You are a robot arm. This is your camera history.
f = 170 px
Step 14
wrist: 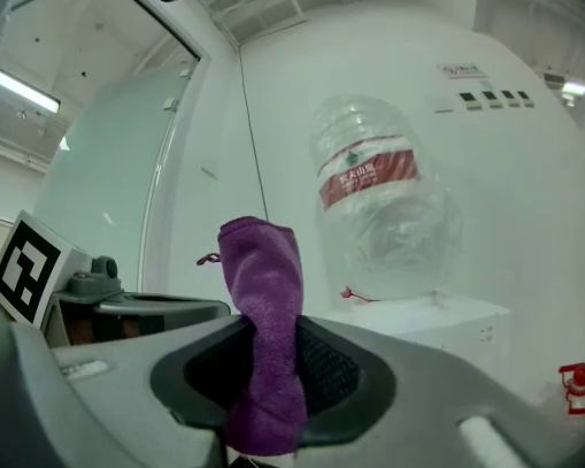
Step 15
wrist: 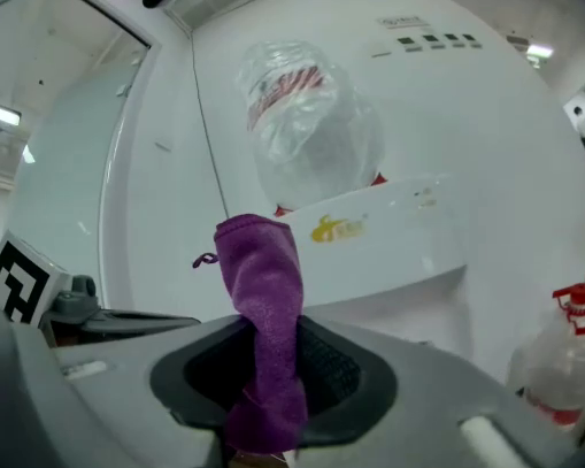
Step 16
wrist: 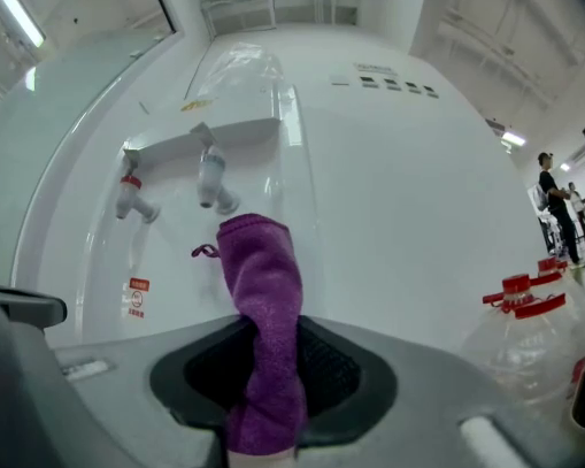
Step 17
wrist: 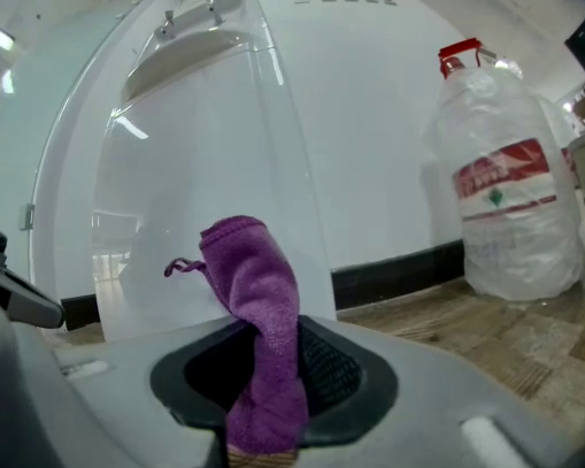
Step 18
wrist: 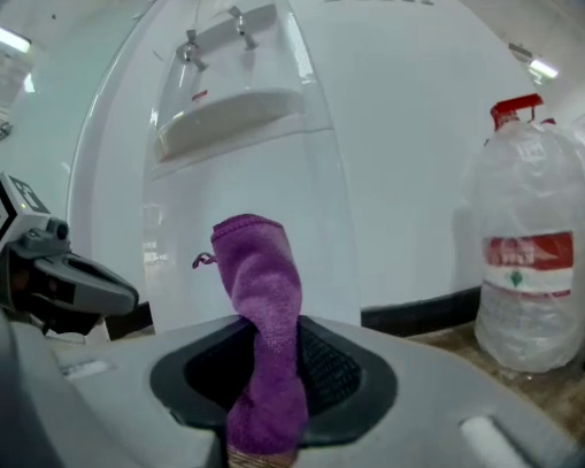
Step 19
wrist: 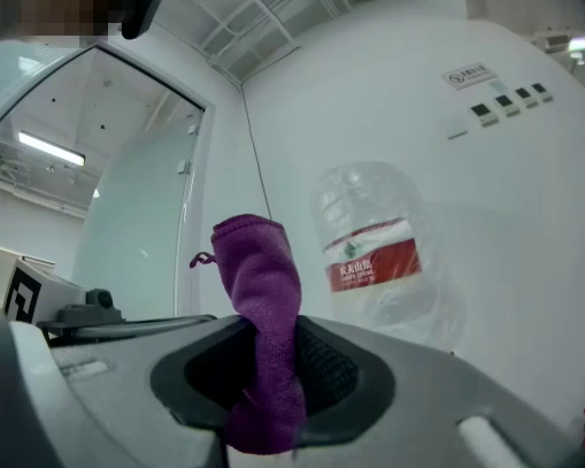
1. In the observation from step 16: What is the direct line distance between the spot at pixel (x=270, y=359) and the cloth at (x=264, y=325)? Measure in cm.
2.2 centimetres.
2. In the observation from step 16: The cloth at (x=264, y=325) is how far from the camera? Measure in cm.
8.8 centimetres.
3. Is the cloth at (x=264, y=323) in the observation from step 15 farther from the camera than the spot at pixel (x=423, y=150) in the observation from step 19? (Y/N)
N.
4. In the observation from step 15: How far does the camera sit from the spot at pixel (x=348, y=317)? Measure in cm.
19.9 centimetres.
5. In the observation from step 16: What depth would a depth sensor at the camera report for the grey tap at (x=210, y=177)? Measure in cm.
13.4 centimetres.
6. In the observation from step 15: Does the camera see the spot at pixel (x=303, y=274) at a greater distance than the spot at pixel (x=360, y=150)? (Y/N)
N.
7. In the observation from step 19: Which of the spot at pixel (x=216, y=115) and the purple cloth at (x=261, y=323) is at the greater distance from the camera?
The spot at pixel (x=216, y=115).
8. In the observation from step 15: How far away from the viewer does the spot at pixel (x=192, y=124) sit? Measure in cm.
65.8 centimetres.
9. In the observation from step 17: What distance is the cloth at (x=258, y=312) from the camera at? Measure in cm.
9.2 centimetres.
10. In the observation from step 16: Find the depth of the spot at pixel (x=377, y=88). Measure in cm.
65.8 centimetres.
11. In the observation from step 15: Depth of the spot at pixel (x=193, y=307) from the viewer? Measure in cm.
57.0 centimetres.
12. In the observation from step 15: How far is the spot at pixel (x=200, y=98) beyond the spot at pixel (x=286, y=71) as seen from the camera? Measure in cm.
41.9 centimetres.
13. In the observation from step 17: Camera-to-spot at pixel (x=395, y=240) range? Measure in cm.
19.6 centimetres.
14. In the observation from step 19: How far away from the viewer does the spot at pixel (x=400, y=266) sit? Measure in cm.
25.3 centimetres.
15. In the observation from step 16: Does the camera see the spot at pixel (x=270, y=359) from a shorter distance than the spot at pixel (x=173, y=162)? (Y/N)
Y.
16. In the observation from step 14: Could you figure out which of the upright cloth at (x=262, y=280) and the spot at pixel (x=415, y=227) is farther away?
The spot at pixel (x=415, y=227).
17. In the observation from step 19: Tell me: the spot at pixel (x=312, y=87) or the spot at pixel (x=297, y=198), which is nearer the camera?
The spot at pixel (x=297, y=198).
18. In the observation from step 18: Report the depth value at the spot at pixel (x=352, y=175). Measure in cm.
18.7 centimetres.
